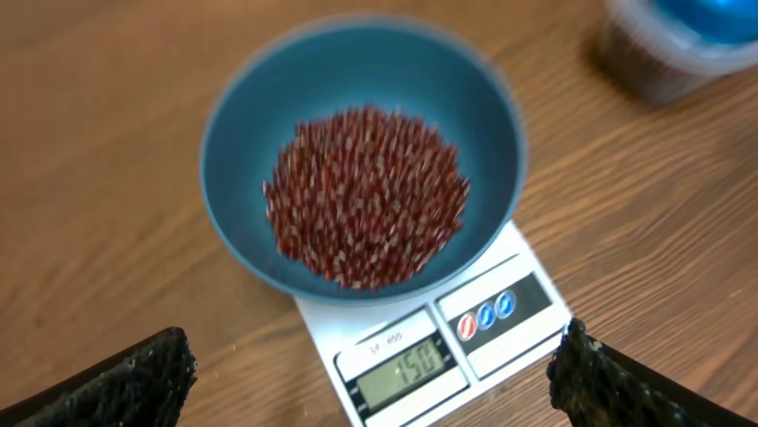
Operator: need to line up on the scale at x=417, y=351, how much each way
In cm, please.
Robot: 2.3 to the right; 11.1 down
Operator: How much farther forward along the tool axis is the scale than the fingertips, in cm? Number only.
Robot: 10.8
